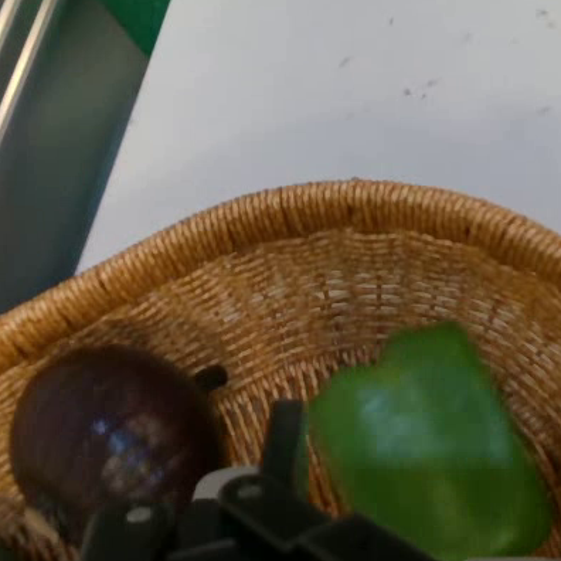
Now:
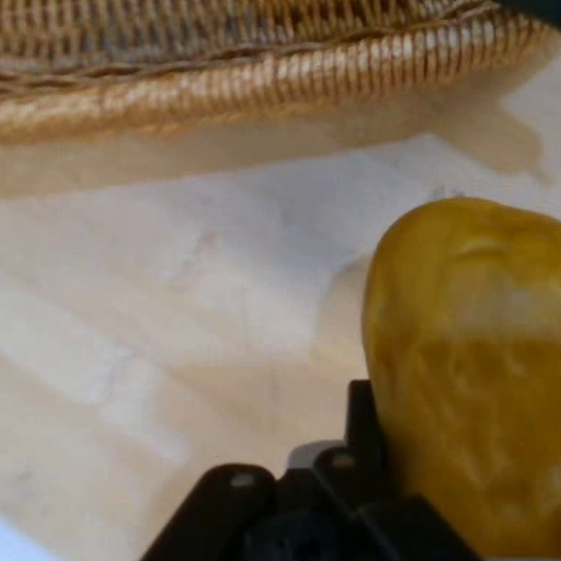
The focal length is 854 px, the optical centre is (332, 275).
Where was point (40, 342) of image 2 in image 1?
out of view
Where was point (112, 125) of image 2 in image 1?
out of view
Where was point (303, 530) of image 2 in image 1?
moved
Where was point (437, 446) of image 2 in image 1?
out of view
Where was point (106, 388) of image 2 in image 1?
out of view
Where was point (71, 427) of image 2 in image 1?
out of view
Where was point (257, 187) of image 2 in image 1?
out of view
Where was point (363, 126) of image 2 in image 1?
out of view
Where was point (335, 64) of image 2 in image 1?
out of view
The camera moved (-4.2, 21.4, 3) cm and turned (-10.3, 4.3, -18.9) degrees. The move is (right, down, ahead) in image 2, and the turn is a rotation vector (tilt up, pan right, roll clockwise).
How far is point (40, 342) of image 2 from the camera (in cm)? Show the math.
Same point in image 1: out of view, so can't triangulate
Estimated depth ≈ 29.0 cm
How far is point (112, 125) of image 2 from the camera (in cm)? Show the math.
Same point in image 1: out of view, so can't triangulate
Estimated depth ≈ 22.1 cm
